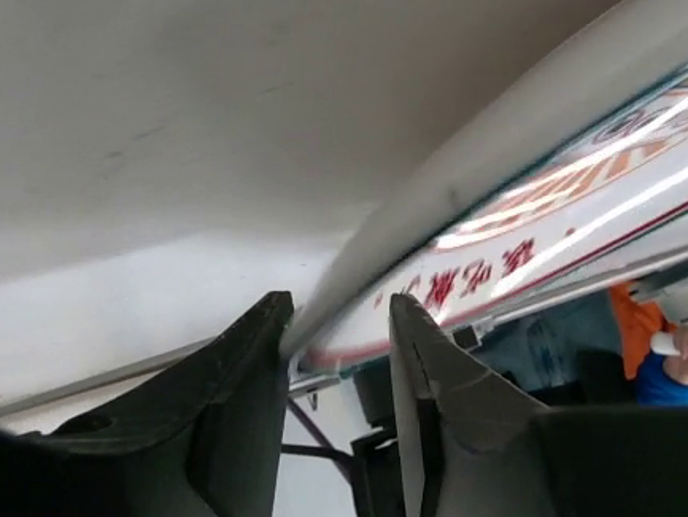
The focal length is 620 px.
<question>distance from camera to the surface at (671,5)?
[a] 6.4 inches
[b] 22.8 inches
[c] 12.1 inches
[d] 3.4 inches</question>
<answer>[d] 3.4 inches</answer>
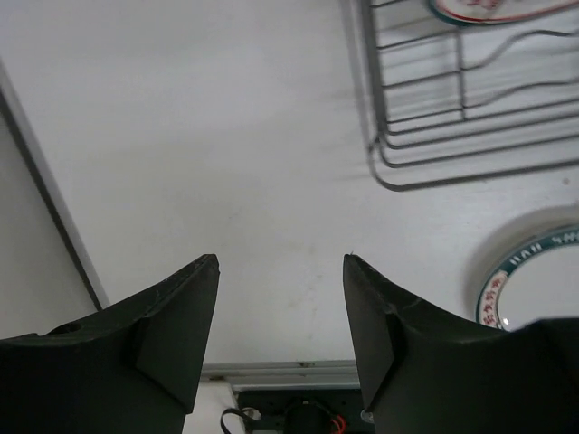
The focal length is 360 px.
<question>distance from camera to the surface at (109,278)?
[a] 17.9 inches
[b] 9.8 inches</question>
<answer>[a] 17.9 inches</answer>
